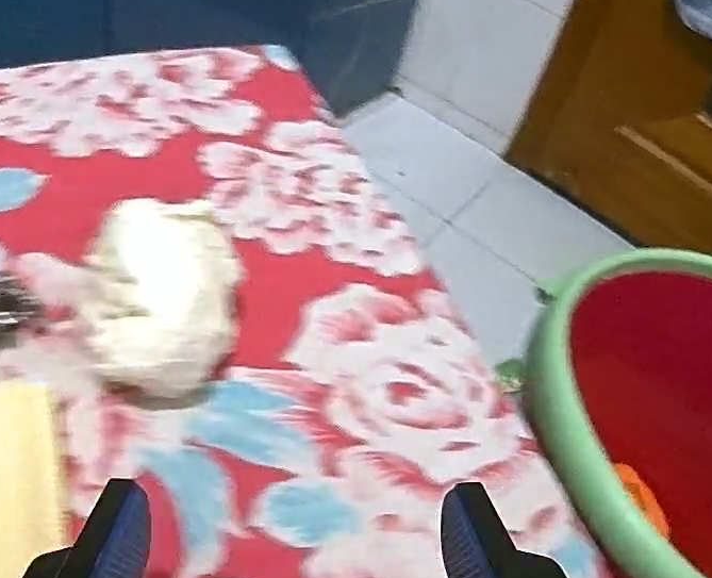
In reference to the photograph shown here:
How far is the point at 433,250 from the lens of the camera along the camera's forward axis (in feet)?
3.708

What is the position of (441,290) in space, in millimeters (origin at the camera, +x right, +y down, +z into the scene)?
(37, 0, 283)

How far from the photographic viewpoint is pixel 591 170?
4.111 ft

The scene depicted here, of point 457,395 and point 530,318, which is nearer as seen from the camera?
point 457,395

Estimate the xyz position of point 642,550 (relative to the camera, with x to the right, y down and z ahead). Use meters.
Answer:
(0.117, 0.102, 0.231)

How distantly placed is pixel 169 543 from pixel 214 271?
8.7cm

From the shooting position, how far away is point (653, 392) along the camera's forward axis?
0.449 metres

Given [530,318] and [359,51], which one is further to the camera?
[359,51]

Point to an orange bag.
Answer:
(639,491)

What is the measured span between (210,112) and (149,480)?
8.18 inches

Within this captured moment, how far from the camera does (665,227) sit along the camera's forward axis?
47.89 inches

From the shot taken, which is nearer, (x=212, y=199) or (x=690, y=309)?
(x=212, y=199)

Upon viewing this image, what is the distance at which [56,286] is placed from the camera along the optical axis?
0.236 metres

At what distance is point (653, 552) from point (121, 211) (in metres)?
0.238

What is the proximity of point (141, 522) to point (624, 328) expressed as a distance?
36.9 cm

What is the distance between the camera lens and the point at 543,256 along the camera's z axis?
3.932 ft

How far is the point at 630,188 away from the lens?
1223 millimetres

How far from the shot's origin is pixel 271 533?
0.193m
